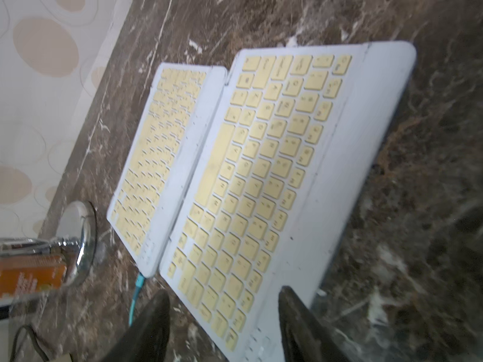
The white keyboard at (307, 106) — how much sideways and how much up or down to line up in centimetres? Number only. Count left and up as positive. (-6.4, 6.5)
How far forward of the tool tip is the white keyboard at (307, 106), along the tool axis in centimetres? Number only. 10.5
